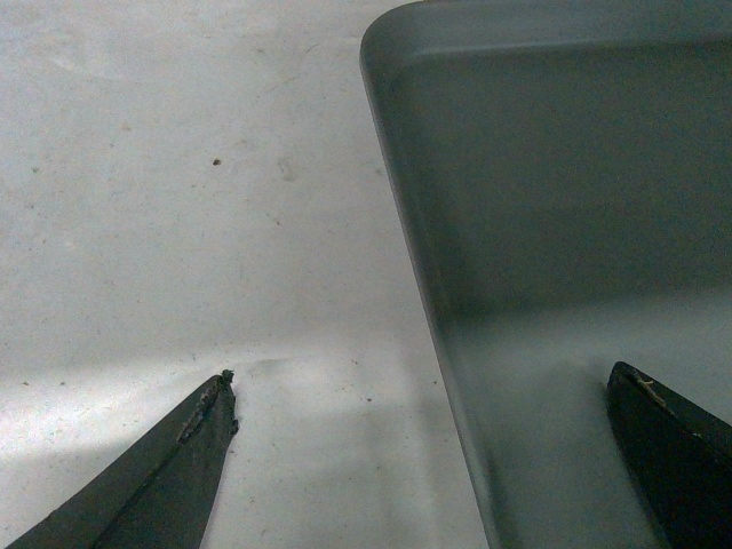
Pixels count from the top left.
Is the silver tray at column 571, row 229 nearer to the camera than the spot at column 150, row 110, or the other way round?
silver tray at column 571, row 229
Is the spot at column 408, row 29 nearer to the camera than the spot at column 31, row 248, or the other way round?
spot at column 31, row 248
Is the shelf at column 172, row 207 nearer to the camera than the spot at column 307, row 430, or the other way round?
spot at column 307, row 430
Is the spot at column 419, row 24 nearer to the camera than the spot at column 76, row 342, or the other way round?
spot at column 76, row 342
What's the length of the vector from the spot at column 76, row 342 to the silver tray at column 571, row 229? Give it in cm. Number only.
13.6
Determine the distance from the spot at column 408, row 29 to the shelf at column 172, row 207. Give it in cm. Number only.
10.1
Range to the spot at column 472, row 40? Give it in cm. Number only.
17.2
